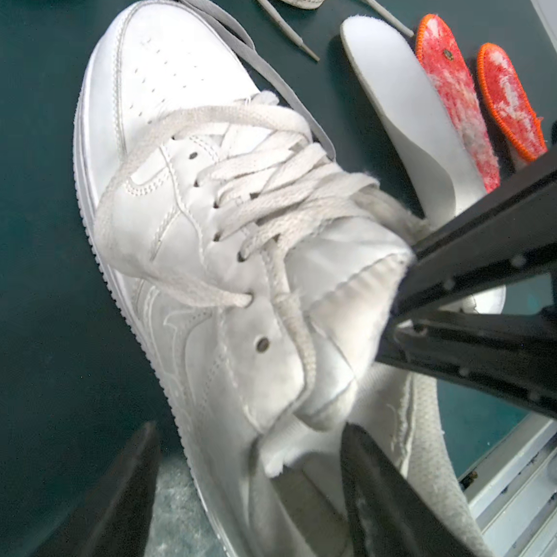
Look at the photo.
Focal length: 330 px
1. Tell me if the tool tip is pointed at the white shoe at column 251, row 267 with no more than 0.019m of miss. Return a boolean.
false
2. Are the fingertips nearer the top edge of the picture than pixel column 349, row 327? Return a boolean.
false
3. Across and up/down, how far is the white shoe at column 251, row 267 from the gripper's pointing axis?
0.1cm to the left, then 4.2cm up
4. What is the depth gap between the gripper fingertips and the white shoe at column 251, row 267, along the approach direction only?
2.7cm
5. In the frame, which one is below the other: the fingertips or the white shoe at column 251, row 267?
the fingertips
